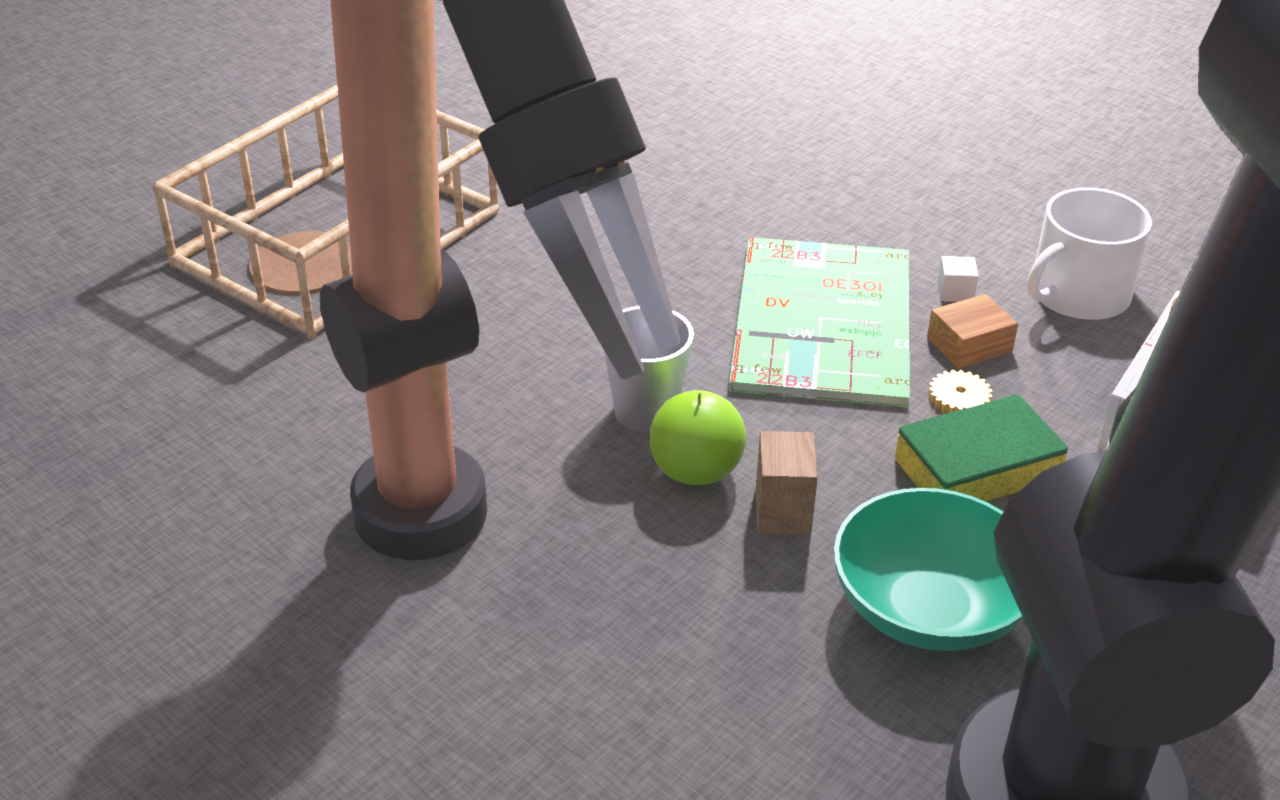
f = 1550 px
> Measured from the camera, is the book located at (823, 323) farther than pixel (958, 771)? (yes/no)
Yes.
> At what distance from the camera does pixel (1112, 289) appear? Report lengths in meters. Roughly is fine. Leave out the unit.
1.31
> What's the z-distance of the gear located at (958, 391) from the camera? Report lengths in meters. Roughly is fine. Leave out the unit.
1.25
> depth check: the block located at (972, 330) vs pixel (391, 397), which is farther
block located at (972, 330)
